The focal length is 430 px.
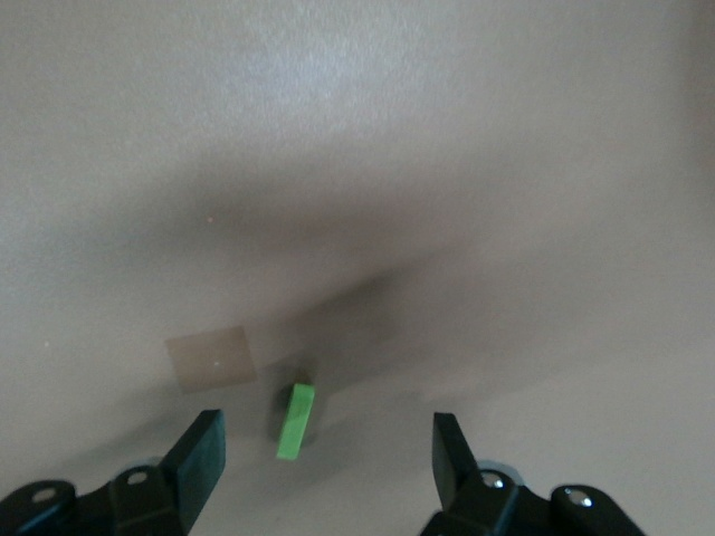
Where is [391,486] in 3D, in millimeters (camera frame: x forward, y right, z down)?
(186, 14, 94)

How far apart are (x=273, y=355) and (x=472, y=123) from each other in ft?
0.37

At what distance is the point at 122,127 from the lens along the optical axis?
14.1 centimetres

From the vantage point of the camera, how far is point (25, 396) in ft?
0.53

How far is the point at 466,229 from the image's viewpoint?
15.9 cm

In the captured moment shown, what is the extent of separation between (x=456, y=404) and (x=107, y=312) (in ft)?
0.46

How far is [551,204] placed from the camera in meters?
0.16

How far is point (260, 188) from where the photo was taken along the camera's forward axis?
15.0 cm

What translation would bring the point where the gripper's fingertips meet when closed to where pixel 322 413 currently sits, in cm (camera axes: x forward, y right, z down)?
(1.1, -0.5, -0.1)

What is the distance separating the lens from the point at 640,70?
15.0 cm

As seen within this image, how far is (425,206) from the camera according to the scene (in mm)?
156

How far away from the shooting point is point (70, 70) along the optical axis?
0.14 metres

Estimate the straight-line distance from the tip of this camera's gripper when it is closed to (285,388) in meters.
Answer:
0.02

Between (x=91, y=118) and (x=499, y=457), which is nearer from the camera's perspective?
(x=91, y=118)

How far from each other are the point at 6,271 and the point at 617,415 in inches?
9.71

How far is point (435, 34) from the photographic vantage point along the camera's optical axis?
0.464ft

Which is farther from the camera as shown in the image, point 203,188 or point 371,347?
point 371,347

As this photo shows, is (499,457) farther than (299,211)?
Yes

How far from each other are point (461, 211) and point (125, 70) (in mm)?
122

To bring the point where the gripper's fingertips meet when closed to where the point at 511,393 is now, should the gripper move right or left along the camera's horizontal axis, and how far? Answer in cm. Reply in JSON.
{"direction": "right", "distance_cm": 7.4}

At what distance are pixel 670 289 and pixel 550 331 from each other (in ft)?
0.17

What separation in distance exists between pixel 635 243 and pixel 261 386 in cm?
15.6

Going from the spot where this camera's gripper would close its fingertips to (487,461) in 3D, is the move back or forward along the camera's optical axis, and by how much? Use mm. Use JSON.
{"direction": "forward", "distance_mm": 23}

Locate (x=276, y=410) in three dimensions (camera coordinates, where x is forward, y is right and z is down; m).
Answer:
(0.172, -0.034, 0.056)

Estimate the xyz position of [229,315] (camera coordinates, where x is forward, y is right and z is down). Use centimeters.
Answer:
(16.1, -4.9, 1.7)
